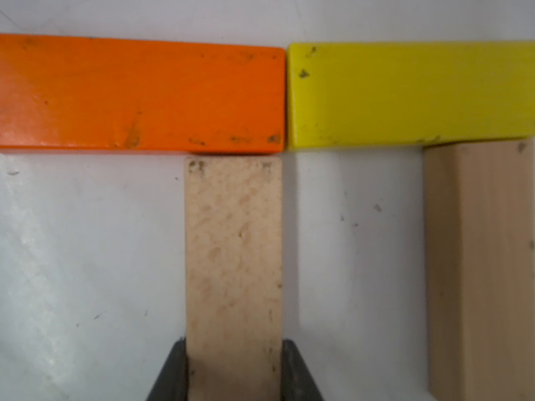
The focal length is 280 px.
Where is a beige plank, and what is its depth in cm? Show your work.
Pixel: (232, 254)
Opposite edges: (186, 309), (282, 309)
Apparent span = 282 - 186 = 96 px
Physical span: about 2.9 cm
Depth = focal length * physical span / apparent span = 280 * 2.9 / 96 = 8.5 cm
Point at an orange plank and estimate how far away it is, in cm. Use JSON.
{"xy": [121, 93], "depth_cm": 7.9}
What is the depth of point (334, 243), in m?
0.102
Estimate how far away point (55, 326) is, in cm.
9.2
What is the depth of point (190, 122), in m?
0.082
